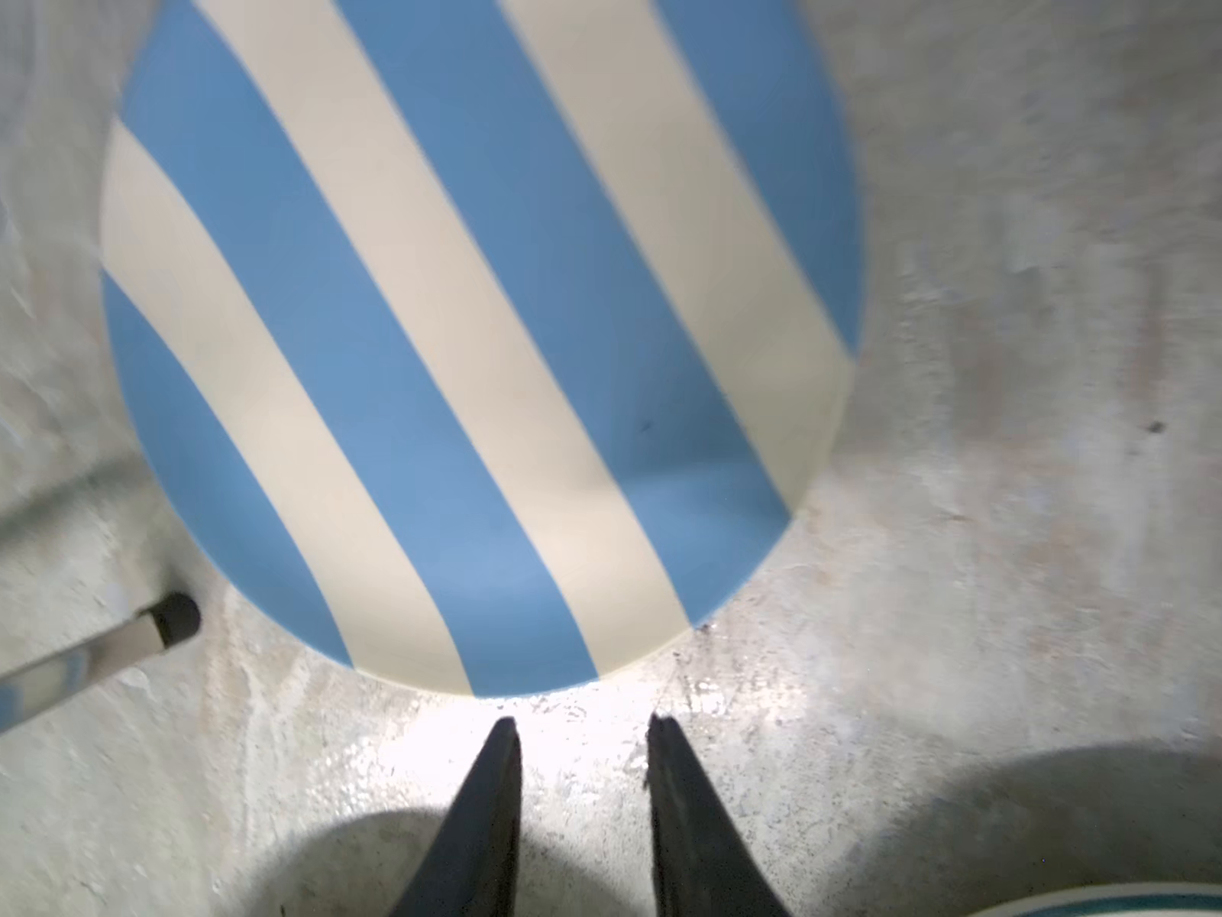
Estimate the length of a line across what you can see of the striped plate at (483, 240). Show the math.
True size ≈ 20.9 cm
Edges: (112, 347), (855, 347)
Size in pixels = 855 − 112 = 743 px
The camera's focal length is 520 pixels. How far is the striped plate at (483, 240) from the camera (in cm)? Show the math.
Depth = focal length × true size ÷ size in pixels = 520 × 20.9 ÷ 743 = 14.6 cm
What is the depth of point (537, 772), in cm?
16.2
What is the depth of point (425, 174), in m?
0.140
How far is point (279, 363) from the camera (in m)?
0.154
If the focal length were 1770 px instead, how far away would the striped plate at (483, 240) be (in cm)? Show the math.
Depth = focal length × true size ÷ size in pixels = 1770 × 20.9 ÷ 743 = 49.8 cm
